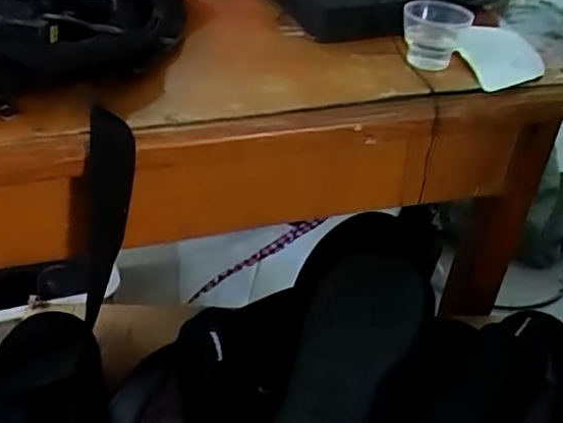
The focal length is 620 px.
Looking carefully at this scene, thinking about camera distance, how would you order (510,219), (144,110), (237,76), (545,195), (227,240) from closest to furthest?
(144,110) → (237,76) → (510,219) → (227,240) → (545,195)

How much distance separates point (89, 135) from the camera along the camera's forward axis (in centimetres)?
41.2

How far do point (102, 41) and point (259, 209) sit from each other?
173 mm

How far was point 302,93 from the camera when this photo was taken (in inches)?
18.80

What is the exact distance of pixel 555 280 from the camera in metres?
1.180

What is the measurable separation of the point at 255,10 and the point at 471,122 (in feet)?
0.798

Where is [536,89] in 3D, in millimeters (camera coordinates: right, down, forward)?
(216, -104, 528)

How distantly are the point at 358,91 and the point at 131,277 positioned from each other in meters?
0.747

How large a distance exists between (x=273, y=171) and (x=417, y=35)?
0.176 m

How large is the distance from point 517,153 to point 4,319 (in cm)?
55.0

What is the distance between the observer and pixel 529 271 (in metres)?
1.204

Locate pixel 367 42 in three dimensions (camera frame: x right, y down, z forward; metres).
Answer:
(0.077, -0.153, 0.566)

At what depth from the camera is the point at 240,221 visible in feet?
1.688

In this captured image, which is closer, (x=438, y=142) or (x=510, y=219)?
(x=438, y=142)

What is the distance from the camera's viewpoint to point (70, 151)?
411 mm

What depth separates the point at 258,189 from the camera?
485mm

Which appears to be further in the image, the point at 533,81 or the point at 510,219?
the point at 510,219

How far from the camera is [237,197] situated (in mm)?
484

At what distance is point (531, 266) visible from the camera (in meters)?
1.209

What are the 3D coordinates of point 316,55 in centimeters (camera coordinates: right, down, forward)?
(3.0, -13.4, 54.0)

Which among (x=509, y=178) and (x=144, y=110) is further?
(x=509, y=178)

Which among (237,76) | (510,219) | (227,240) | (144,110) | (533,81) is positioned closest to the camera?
(144,110)

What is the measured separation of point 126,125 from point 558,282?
0.998 metres
